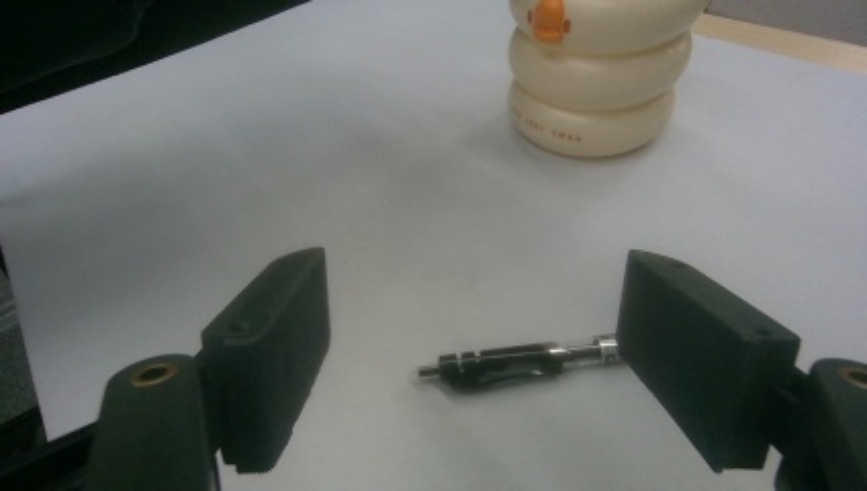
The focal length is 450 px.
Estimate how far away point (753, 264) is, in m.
0.212
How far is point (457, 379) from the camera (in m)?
0.181
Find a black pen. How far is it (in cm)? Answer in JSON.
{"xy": [471, 371], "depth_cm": 18.2}
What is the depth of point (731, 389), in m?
0.069
